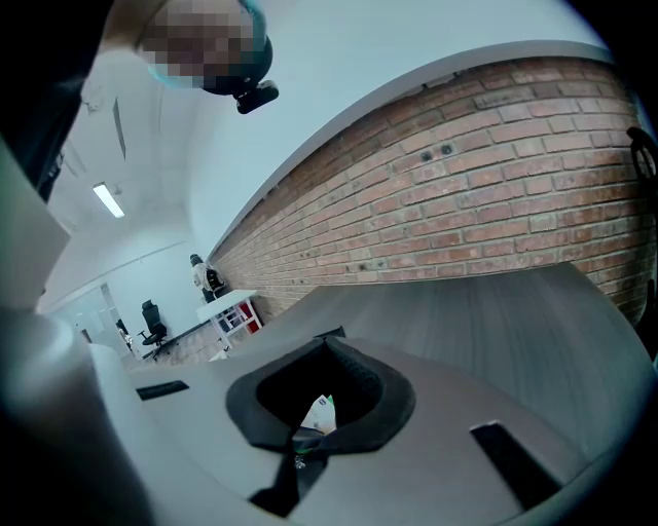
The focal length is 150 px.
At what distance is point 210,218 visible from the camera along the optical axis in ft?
5.046

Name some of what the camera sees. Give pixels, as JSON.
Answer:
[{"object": "package", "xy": [321, 413]}]

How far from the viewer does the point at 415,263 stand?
56.0cm

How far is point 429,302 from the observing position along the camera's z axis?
0.425 m

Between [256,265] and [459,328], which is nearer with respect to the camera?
[459,328]

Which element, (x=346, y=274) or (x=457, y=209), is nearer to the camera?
(x=457, y=209)

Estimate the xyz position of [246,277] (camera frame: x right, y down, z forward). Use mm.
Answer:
(-994, 249, 1721)

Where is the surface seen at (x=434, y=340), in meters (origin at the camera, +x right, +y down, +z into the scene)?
(0.243, 0.193, 0.292)

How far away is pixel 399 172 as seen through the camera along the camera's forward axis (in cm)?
48.4

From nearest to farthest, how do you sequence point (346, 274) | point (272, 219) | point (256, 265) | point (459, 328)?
point (459, 328), point (346, 274), point (272, 219), point (256, 265)

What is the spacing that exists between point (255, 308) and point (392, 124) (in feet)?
7.406

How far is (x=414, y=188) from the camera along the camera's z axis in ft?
1.557

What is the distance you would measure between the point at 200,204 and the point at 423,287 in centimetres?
251.8

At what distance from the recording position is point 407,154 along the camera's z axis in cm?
44.4

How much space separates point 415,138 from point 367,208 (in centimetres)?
31.5

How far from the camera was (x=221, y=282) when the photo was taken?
233.8 cm

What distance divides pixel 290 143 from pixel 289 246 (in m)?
0.610

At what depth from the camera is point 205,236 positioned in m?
1.976
